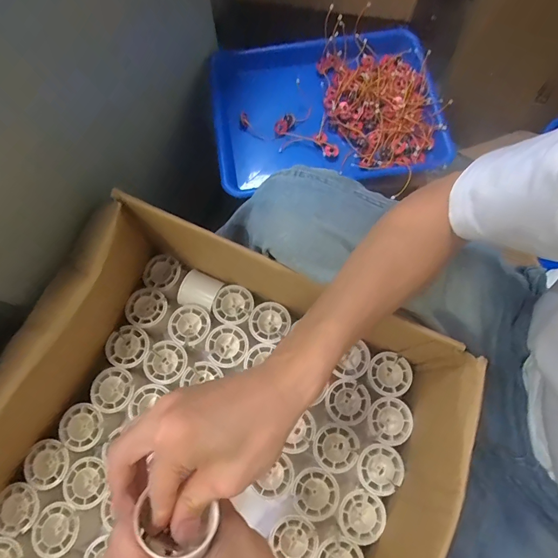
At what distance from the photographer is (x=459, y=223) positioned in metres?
0.320

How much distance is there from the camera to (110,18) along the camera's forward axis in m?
0.548

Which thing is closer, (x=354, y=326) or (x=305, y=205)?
(x=354, y=326)

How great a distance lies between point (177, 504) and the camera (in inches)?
9.53

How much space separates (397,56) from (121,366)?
62.2 centimetres

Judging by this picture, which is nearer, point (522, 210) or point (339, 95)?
point (522, 210)

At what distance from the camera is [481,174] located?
0.302 m

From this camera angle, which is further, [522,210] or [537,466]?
[537,466]

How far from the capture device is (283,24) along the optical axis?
0.950 meters

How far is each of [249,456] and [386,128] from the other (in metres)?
0.499

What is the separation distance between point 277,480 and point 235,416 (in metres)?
0.292

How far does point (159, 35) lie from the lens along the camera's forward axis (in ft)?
1.826

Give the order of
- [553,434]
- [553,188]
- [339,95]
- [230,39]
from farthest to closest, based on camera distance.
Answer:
[230,39]
[339,95]
[553,434]
[553,188]

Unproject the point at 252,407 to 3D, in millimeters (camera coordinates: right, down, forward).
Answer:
(-16, 79, 234)

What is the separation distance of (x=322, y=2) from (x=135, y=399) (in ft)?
4.210

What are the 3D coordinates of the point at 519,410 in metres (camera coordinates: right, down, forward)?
(0.259, 0.142, 0.408)

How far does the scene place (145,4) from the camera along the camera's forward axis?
52.7 centimetres

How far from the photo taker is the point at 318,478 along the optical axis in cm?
45.3

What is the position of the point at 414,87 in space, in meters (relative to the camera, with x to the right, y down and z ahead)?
(0.211, -0.297, 0.590)

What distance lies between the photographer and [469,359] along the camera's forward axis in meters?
0.372

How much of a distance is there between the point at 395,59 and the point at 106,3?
1.434ft

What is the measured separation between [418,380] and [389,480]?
123 millimetres

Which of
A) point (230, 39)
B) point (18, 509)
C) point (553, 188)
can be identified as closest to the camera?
point (553, 188)
